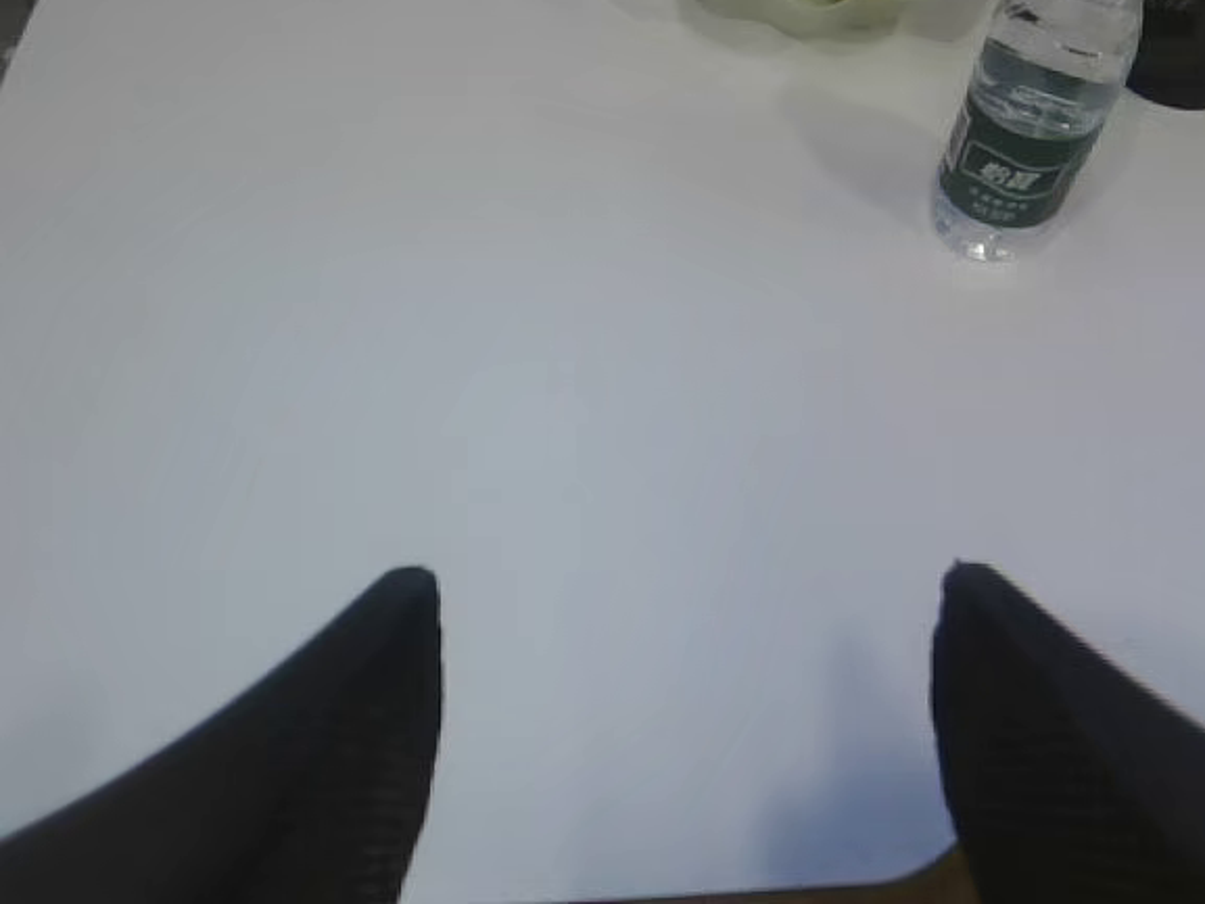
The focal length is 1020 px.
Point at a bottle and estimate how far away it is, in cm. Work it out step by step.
Location: (1059, 49)
Opposite edges: (985, 51), (1115, 97)
Span in pixels = √((1115 - 985)² + (97 - 51)²) = 138 px
True span ≈ 5.4 cm
Depth = focal length × true span / span in pixels = 1020 × 5.4 / 138 = 39.9 cm
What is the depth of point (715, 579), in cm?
39.2
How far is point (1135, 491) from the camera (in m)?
0.422
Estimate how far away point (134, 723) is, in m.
0.354
